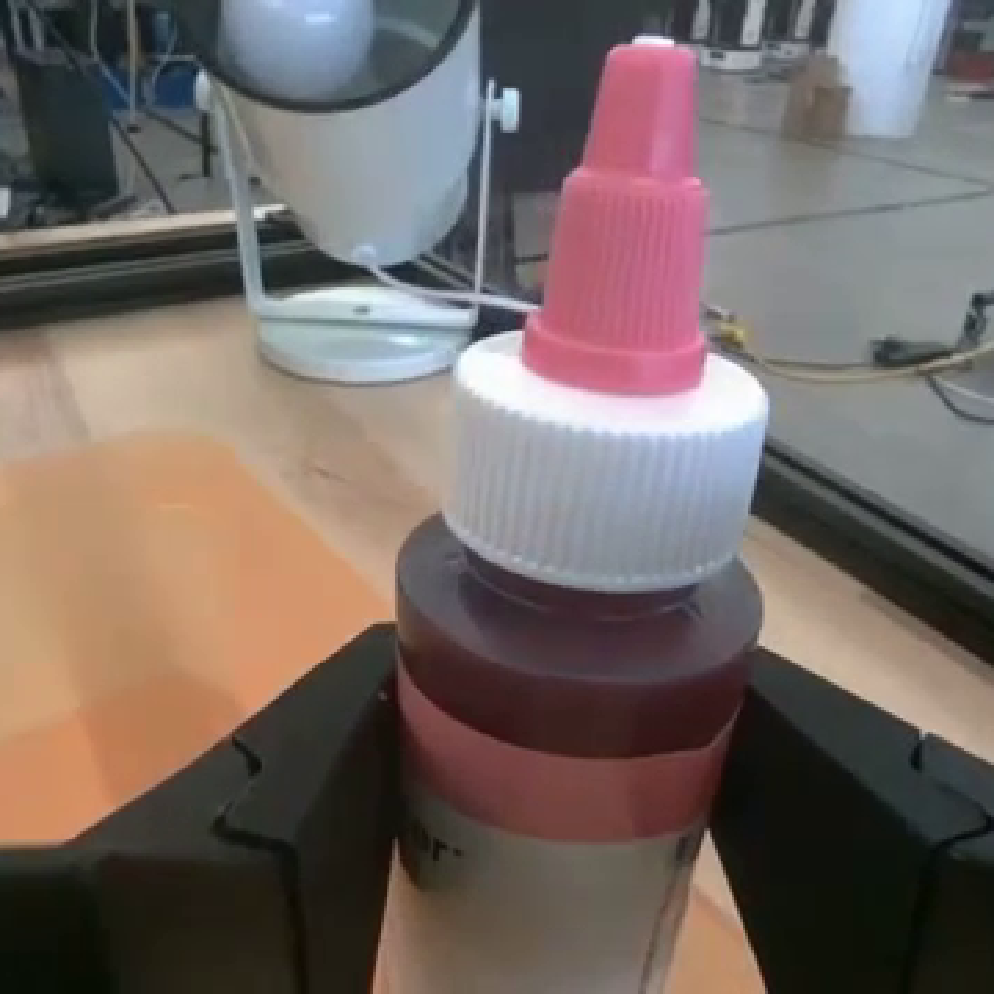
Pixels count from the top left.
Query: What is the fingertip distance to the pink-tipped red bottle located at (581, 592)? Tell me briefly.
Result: Close to 3.7 centimeters.
